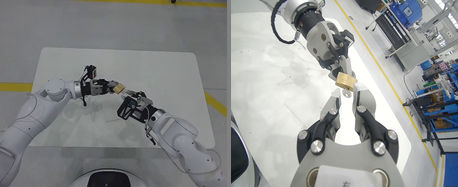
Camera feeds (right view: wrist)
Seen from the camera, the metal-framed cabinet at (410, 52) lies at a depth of 262.9 cm.
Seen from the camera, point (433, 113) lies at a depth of 211.3 cm.
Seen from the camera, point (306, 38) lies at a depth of 16.6 cm.
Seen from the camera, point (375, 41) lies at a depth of 273.8 cm.
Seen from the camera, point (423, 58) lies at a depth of 245.4 cm.
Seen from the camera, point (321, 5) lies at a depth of 15.7 cm.
